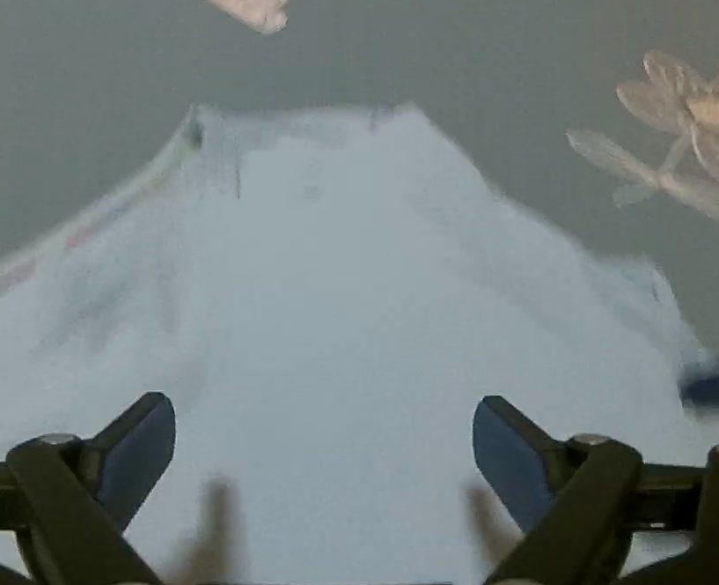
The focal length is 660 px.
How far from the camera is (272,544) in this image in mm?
188

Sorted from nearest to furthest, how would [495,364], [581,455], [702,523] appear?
[702,523] < [581,455] < [495,364]

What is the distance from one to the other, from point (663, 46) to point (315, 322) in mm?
403

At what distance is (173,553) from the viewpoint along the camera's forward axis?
18.1 centimetres

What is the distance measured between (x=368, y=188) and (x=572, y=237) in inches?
3.93

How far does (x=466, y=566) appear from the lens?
0.613ft

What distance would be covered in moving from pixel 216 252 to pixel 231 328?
3.8 cm

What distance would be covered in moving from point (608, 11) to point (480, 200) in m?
0.32

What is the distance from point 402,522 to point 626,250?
179 mm

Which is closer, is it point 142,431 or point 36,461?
point 36,461

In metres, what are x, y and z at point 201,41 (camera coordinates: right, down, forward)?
(-0.096, -0.153, 0.374)

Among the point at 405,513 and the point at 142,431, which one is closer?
the point at 142,431

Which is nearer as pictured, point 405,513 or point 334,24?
point 405,513

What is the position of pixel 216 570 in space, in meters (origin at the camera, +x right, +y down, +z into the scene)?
(-0.041, 0.083, 0.180)

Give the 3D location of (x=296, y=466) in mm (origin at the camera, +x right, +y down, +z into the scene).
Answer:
(-20, 56, 207)

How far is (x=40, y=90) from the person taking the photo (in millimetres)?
326

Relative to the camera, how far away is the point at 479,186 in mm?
299

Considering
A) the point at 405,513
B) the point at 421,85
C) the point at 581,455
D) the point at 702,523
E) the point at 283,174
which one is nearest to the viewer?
the point at 702,523

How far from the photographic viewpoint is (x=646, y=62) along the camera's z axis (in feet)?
1.45

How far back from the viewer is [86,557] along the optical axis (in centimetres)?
6.8

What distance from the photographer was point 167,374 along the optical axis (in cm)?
22.2

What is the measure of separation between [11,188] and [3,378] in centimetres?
10.7

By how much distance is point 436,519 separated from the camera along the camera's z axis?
0.20 metres
